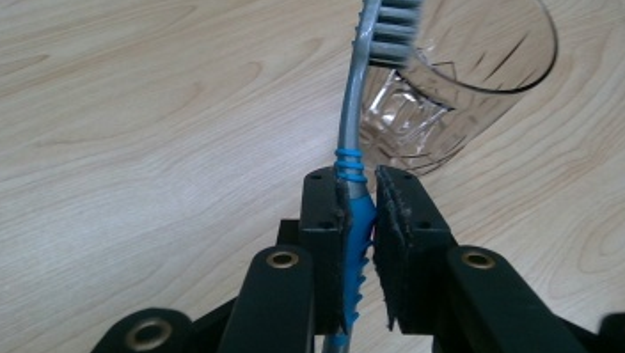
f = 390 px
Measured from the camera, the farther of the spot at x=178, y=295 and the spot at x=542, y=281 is the spot at x=542, y=281.
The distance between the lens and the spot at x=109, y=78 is 240 millimeters.
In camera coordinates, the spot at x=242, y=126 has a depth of 241 millimeters.
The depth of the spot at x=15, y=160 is 213 millimeters.
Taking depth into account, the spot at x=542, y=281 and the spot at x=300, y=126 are 177 millimeters apart.
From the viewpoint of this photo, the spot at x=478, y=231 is 238 millimeters away.
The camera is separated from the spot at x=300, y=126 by 247 millimeters.
